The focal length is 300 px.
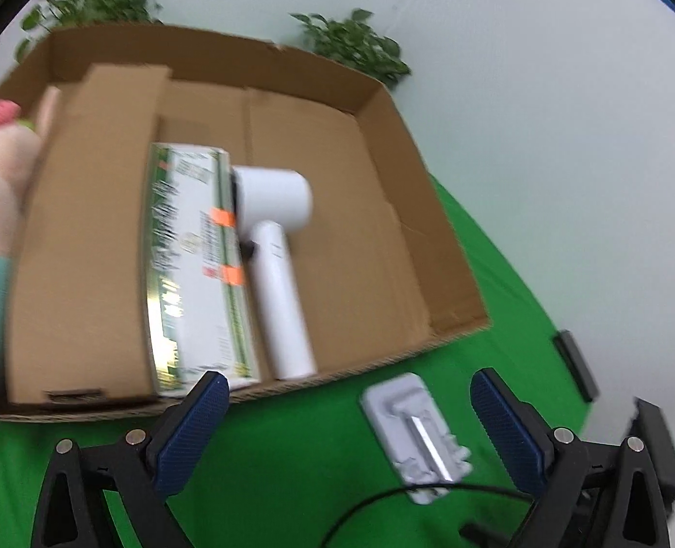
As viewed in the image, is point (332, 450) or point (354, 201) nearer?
point (332, 450)

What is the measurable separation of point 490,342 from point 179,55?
53.4 centimetres

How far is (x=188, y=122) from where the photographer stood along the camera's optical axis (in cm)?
25.6

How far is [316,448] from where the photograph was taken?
0.179 metres

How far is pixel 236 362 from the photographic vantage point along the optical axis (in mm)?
165

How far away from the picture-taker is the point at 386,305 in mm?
294

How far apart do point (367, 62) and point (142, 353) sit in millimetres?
1047

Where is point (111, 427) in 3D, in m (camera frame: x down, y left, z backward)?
(0.090, 0.137, -0.124)

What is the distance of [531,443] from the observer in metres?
0.059

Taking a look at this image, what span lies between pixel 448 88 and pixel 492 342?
2.589 feet

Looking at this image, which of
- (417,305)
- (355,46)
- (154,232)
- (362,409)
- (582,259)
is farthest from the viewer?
(355,46)

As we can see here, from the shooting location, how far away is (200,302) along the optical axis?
17.1cm

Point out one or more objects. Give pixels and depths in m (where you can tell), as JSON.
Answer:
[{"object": "black cable", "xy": [375, 499]}, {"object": "long brown carton", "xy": [82, 239]}, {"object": "open cardboard box", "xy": [383, 109], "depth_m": 0.371}, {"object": "white folding stand", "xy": [417, 441], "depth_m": 0.197}, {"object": "green-and-white packet", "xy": [193, 265], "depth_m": 0.177}, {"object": "white hair dryer", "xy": [276, 250], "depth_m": 0.215}]

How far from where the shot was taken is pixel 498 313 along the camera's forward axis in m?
0.420

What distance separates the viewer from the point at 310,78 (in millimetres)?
344

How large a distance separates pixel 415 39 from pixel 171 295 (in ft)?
3.829

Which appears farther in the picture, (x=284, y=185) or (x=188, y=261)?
(x=284, y=185)

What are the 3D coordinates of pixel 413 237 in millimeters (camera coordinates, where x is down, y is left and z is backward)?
(-42, -86, -335)
